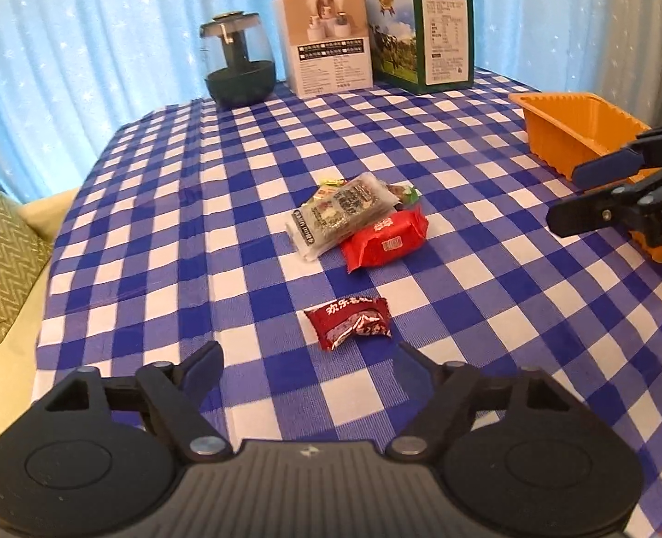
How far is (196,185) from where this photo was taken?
1.139 feet

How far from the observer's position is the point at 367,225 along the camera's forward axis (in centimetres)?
25.7

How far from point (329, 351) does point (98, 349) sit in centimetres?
17.2

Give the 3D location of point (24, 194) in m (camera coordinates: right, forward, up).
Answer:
(-1.130, 0.873, 0.276)

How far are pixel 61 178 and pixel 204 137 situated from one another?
86.7 centimetres

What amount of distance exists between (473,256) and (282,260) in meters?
0.15

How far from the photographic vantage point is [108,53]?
2.094 ft

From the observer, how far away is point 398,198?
0.855ft

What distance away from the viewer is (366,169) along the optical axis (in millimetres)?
344

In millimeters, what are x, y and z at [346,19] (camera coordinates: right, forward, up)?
(32, 449, 401)

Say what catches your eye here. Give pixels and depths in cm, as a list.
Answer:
- worktop [235,166]: 36.8 cm

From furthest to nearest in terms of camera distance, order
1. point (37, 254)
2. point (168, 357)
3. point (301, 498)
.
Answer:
point (37, 254) > point (168, 357) > point (301, 498)

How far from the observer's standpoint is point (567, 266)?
0.23 metres

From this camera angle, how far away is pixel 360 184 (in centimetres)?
27.3

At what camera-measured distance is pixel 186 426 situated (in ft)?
0.21

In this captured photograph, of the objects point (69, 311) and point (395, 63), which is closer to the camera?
point (69, 311)

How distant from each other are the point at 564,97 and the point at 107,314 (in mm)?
573

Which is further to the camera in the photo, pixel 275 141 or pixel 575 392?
pixel 275 141
